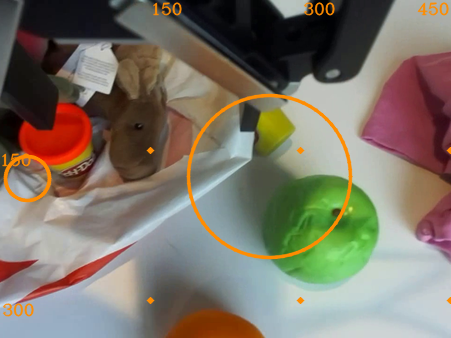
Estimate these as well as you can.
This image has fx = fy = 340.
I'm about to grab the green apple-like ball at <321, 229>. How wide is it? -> about 7.9cm
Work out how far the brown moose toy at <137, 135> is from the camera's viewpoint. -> about 26.8cm
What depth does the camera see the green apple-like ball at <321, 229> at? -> about 22.1cm
